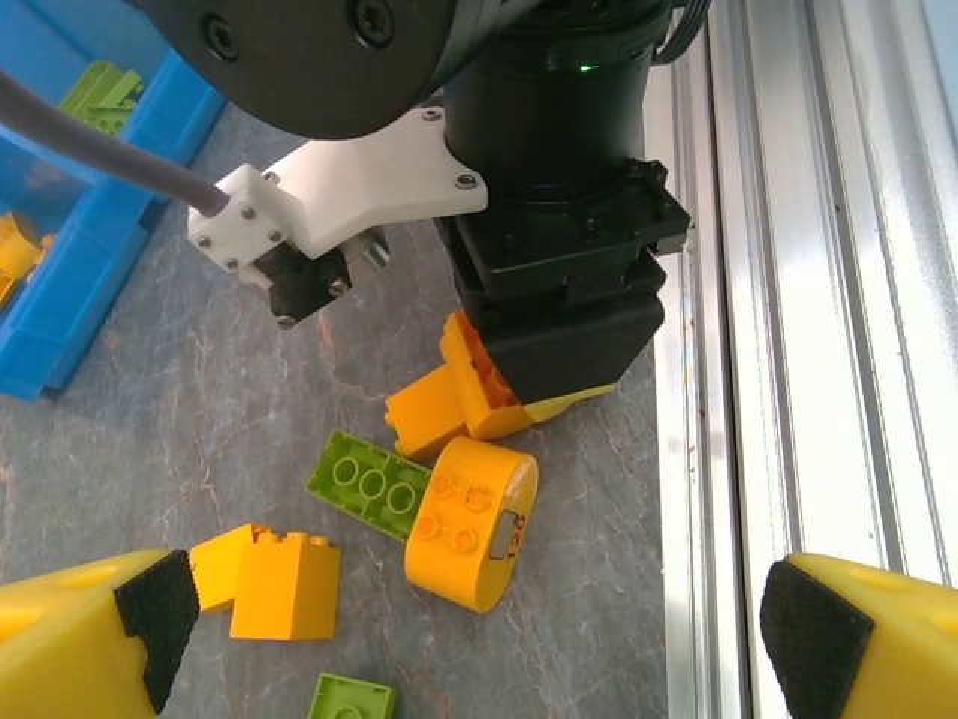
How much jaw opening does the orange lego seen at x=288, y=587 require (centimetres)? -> 4.3
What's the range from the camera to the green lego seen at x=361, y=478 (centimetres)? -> 26.0
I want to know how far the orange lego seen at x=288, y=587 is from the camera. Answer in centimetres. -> 24.6
